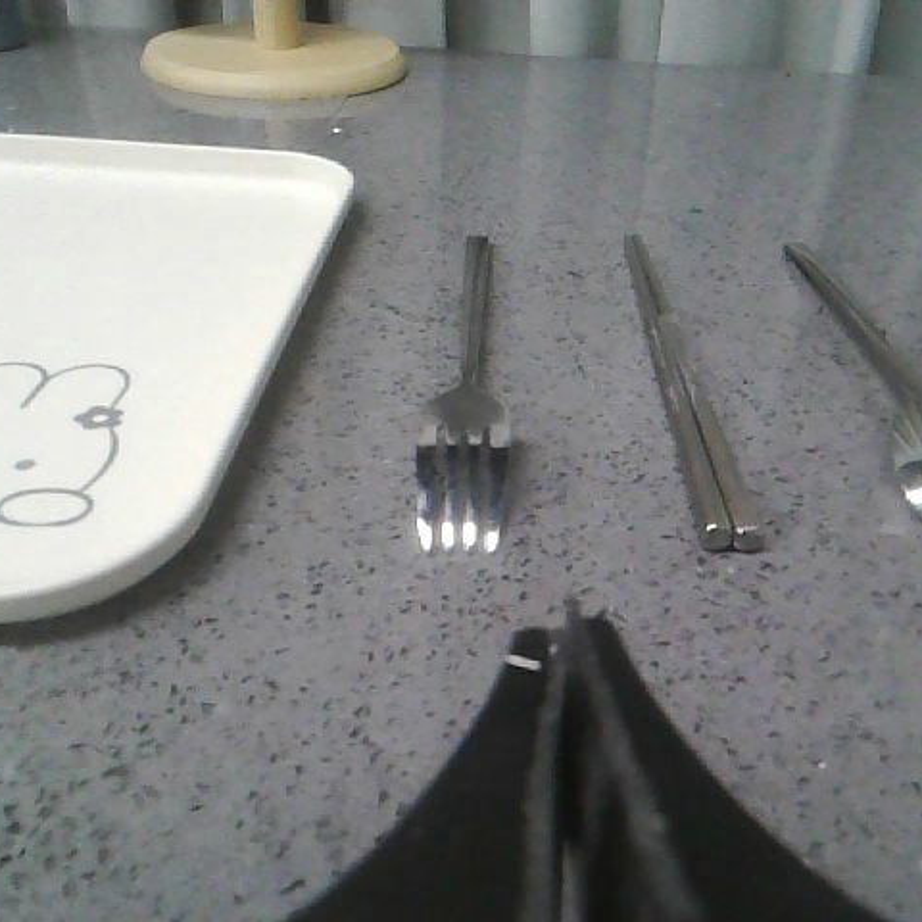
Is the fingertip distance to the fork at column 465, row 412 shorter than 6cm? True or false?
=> false
